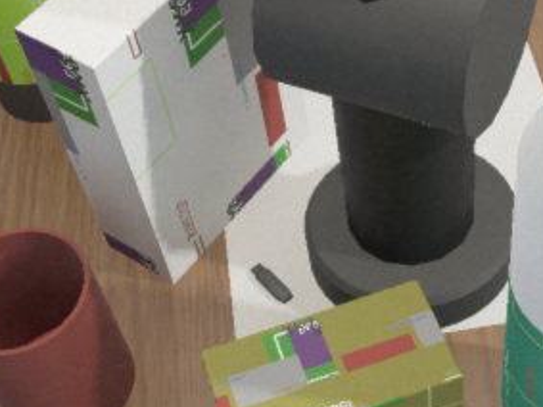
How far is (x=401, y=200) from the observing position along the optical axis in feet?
1.952

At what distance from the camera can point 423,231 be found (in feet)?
2.024

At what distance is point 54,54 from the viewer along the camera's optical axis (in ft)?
1.869

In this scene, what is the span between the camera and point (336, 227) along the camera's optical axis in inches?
26.26

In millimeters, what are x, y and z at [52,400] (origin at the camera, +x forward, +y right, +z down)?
(601, -122, 110)

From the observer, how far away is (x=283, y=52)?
527 millimetres

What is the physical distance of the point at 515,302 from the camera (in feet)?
1.570

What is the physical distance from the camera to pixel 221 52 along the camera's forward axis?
2.091ft

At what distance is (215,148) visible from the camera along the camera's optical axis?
0.674 metres

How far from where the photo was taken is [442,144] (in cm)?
56.5
